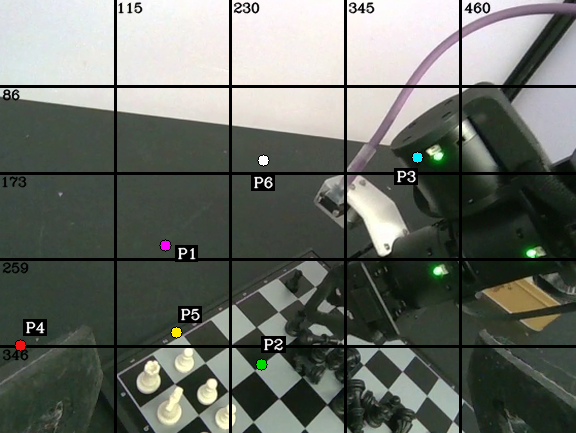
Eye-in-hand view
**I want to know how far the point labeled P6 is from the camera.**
~0.644 meters

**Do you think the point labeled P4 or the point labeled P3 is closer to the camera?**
the point labeled P3

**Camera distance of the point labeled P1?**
~0.446 meters

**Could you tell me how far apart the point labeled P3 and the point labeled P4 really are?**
~0.332 meters

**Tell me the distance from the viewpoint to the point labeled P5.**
~0.358 meters

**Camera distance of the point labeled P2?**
~0.363 meters

